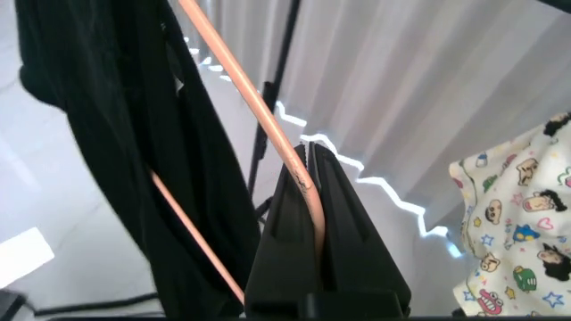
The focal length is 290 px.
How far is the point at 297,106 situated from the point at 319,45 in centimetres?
42.4

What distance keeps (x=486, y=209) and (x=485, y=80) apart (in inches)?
24.20

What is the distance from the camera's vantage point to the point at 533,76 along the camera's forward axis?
0.92 m

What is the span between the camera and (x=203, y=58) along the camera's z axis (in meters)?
1.99

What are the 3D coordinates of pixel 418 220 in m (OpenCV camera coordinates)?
(0.695, 0.318, 1.480)

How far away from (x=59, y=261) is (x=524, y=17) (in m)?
1.75

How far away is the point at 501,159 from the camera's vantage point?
61.5 centimetres

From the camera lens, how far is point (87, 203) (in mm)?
1206

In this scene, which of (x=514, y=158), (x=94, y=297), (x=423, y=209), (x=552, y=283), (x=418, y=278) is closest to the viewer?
(x=552, y=283)

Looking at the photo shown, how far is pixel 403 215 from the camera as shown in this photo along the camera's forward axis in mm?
1488

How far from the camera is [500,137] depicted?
1073 mm

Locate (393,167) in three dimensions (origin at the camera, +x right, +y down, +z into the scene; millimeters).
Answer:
(576, 42, 1513)

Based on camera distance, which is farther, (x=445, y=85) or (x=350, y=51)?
(x=350, y=51)

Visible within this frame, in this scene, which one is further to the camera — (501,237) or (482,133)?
(482,133)

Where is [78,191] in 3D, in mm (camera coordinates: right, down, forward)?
(-891, 140, 1232)

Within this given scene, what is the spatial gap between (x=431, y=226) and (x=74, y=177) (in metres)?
1.70

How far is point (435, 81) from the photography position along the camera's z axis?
1140 mm

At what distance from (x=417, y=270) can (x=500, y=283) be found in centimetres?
78.0

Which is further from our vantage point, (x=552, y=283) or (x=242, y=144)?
(x=242, y=144)

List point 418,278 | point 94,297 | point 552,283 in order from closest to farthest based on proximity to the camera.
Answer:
point 552,283, point 94,297, point 418,278

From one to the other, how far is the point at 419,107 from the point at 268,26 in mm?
863

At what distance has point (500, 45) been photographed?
3.084 feet

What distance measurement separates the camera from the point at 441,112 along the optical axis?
3.911 ft
